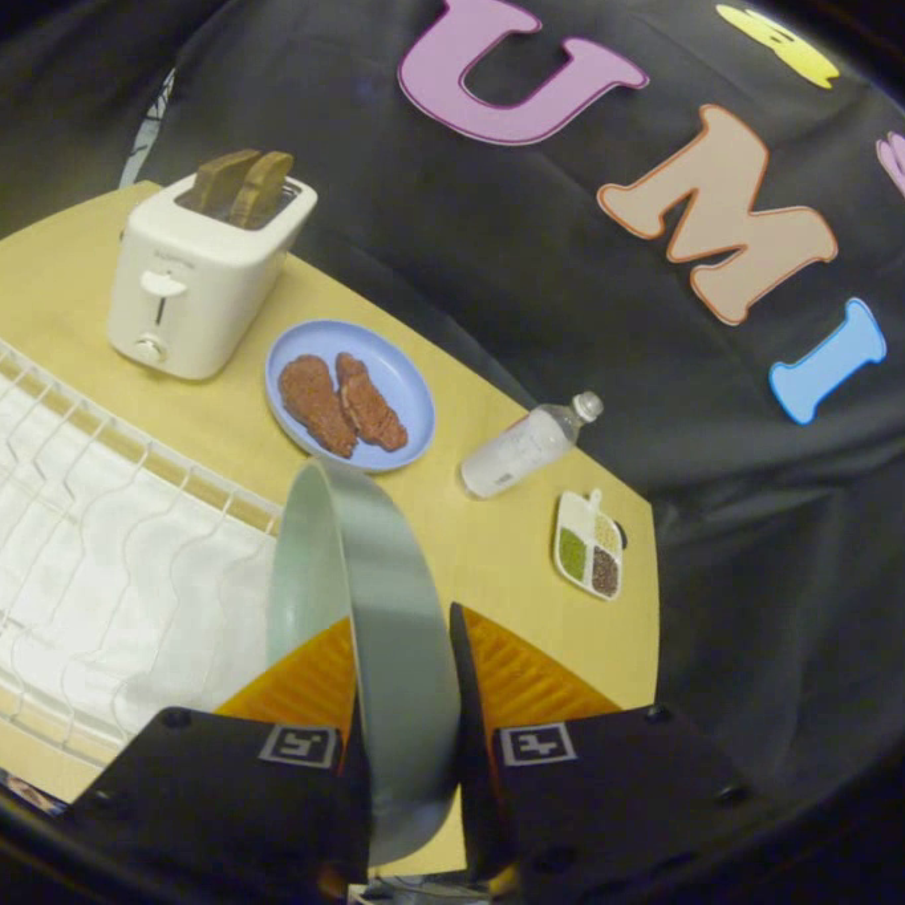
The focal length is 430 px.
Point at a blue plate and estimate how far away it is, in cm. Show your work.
Location: (409, 381)
Edge pixels: (267, 358), (435, 430)
Size in pixels = sqrt((435 - 267)^2 + (430 - 358)^2) = 183 px
Real size: about 19.9 cm
Depth = focal length * real size / size in pixels = 430 * 19.9 / 183 = 46.8 cm
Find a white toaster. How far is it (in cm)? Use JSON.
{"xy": [202, 281], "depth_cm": 26.7}
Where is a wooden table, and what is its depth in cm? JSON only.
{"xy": [492, 573], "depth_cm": 44.2}
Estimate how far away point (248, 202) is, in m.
0.29
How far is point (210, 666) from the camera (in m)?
0.24
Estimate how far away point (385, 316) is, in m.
0.59
